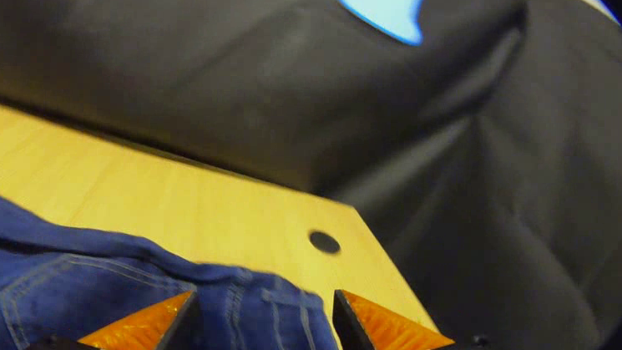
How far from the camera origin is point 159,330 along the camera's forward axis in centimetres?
8.3

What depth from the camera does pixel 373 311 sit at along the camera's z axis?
11.9 centimetres

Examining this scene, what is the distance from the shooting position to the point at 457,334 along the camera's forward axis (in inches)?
19.64

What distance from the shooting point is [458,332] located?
19.64 inches
